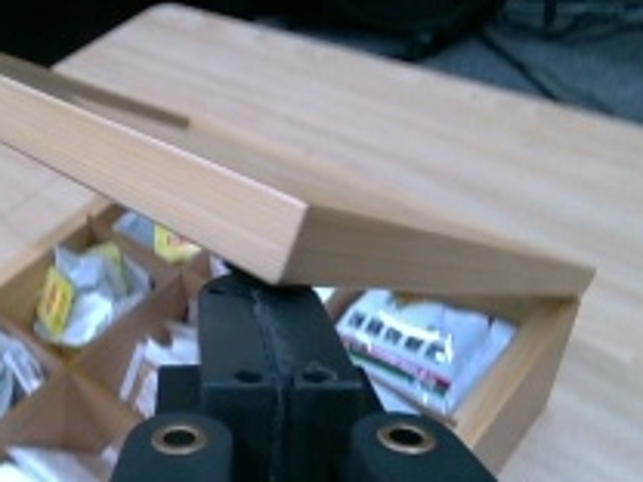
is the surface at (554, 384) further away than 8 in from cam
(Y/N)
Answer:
Y
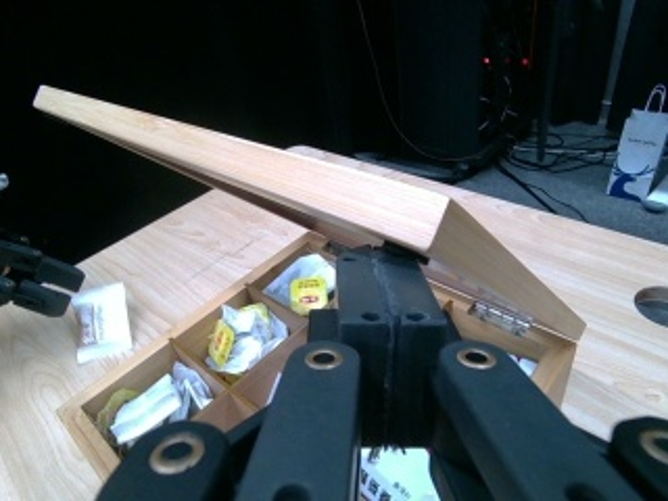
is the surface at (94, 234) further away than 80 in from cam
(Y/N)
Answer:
N
